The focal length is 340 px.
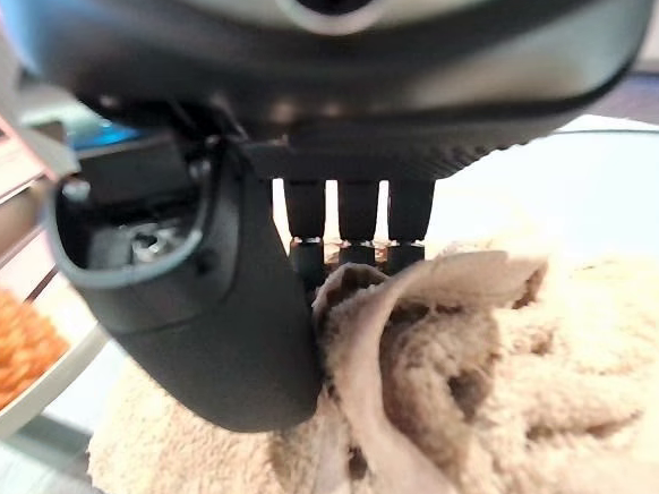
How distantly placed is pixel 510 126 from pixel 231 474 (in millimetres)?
109

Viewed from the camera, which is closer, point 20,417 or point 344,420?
point 344,420

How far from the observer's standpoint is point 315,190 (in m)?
0.109

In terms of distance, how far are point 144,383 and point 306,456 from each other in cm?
6.4

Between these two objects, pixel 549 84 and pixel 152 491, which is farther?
pixel 152 491

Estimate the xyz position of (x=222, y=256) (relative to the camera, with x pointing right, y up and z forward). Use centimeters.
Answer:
(-1.9, -0.2, 6.0)

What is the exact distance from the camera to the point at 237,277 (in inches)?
2.49

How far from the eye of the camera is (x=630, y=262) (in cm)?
10.8

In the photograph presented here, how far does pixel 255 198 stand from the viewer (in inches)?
2.67

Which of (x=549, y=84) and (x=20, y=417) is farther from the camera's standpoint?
(x=20, y=417)

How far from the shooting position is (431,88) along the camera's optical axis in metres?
0.051

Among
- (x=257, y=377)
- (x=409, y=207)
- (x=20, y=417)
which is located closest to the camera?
(x=257, y=377)

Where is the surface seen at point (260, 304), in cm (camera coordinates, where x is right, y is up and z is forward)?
(-1.5, -1.2, 7.1)

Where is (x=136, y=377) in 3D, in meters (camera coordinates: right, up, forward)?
(-0.069, -0.047, 0.120)

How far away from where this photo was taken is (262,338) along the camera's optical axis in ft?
0.245

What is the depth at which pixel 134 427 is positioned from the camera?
0.108 m

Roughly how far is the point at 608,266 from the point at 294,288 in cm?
10.0

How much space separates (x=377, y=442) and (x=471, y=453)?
0.077 feet

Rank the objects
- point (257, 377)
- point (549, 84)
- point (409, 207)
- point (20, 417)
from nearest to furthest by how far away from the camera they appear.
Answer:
1. point (549, 84)
2. point (257, 377)
3. point (409, 207)
4. point (20, 417)

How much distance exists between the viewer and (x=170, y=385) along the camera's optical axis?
7.4 centimetres

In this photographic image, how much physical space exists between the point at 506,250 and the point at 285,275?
0.210ft

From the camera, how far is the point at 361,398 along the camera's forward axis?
0.087 meters

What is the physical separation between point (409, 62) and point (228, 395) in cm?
7.7
